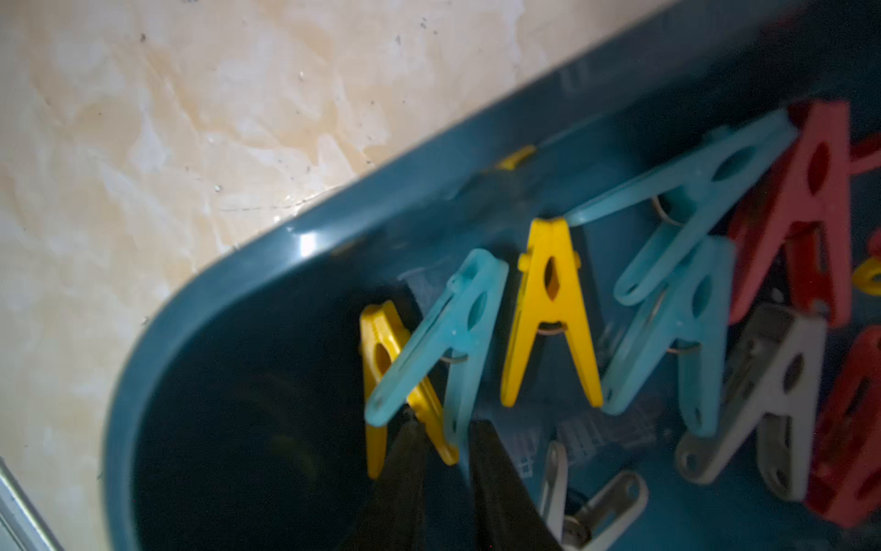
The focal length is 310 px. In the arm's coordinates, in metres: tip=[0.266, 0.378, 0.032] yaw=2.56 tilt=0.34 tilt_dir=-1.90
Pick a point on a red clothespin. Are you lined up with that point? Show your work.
Red clothespin: pixel (794, 213)
Spot straight below the gripper: (457, 430)
Error right in the picture ≈ 0.087 m
Error up in the picture ≈ 0.068 m
Picture right, in the arm's axes = (cos(yaw), sin(yaw)) = (cos(2.56), sin(2.56)) = (-0.836, 0.549)
Picture up, in the arm's axes = (-sin(yaw), cos(yaw)) = (-0.549, -0.836)
Move = error right · picture right + error up · picture up = 0.087 · (-0.836, 0.549) + 0.068 · (-0.549, -0.836) = (-0.110, -0.009) m
Target = tip + move = (0.266, 0.378) + (-0.110, -0.009) = (0.156, 0.369) m
Length of the move = √((-0.110)² + (-0.009)²) = 0.110 m
Lined up (within 0.02 m)? 0.110 ≥ 0.02, so no
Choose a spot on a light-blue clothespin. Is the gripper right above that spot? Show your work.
Light-blue clothespin: pixel (702, 182)
Spot straight below the gripper: (457, 430)
Error right in the picture ≈ 0.065 m
Error up in the picture ≈ 0.075 m
Picture right, in the arm's axes = (cos(yaw), sin(yaw)) = (cos(2.56), sin(2.56)) = (-0.836, 0.549)
Picture up, in the arm's axes = (-sin(yaw), cos(yaw)) = (-0.549, -0.836)
Move = error right · picture right + error up · picture up = 0.065 · (-0.836, 0.549) + 0.075 · (-0.549, -0.836) = (-0.096, -0.027) m
Target = tip + move = (0.266, 0.378) + (-0.096, -0.027) = (0.170, 0.351) m
Length of the move = √((-0.096)² + (-0.027)²) = 0.100 m
Lined up (within 0.02 m)? 0.100 ≥ 0.02, so no
